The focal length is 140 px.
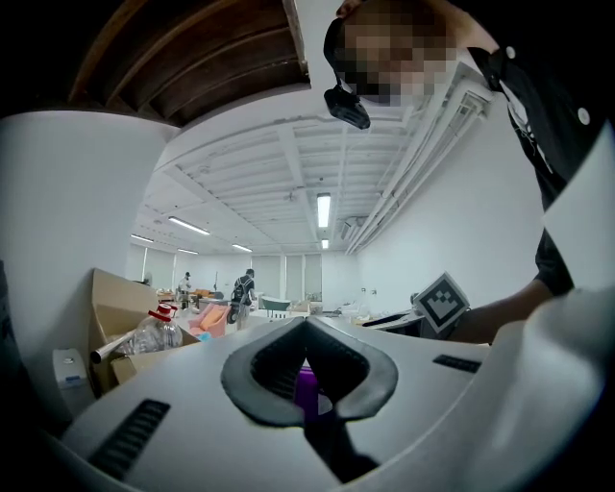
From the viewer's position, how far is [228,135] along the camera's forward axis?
3.339 feet

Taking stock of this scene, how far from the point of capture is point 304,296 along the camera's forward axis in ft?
16.551

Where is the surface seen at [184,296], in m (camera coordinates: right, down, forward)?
(-4.339, 1.794, 4.191)

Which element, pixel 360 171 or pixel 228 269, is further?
pixel 228 269

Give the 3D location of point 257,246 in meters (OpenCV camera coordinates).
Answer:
(-1.570, -0.006, 4.643)

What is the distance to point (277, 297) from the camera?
5188mm

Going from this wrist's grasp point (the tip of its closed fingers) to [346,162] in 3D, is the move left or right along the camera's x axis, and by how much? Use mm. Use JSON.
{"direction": "right", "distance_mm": 530}

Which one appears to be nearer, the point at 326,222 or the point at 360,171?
the point at 360,171

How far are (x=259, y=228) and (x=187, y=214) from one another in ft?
6.235

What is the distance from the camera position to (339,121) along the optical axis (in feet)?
2.869

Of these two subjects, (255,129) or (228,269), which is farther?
(228,269)

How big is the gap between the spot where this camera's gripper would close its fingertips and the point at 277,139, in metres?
1.782

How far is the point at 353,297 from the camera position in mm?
4576

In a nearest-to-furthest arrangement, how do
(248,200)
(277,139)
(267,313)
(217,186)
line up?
(277,139), (217,186), (248,200), (267,313)

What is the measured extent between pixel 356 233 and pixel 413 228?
1801mm

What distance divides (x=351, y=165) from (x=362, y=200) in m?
1.022

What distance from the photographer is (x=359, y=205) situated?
2.814 meters

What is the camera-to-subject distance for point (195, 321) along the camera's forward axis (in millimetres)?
2213

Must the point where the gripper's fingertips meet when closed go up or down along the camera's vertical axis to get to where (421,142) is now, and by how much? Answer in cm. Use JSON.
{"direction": "up", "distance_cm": 93.8}

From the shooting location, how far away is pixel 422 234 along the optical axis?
5.518 feet

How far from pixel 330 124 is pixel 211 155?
4.795ft

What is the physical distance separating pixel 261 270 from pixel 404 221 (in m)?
4.767

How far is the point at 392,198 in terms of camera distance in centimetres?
183.8

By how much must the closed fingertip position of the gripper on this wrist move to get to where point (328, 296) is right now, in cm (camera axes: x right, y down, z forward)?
(78.4, 164.4, 465.3)

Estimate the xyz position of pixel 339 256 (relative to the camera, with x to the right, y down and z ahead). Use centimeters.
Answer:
(116.8, 31.7, 478.8)

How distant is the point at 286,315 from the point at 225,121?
137.73 inches

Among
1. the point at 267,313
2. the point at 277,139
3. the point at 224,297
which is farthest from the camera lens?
the point at 224,297
